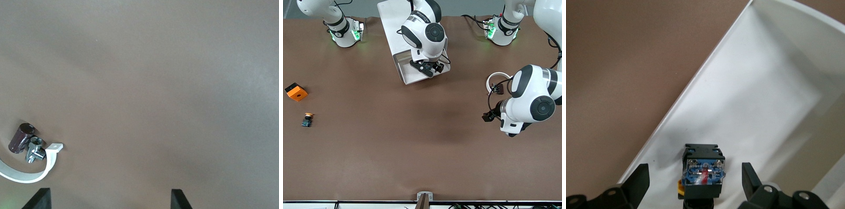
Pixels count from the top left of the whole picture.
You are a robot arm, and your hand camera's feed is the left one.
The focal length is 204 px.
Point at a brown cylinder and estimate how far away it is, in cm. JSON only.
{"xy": [21, 137], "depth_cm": 38.4}
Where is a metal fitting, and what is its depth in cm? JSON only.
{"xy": [33, 151], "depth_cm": 40.3}
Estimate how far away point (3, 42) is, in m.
0.34
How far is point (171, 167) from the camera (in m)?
0.39
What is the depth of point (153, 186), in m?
0.42
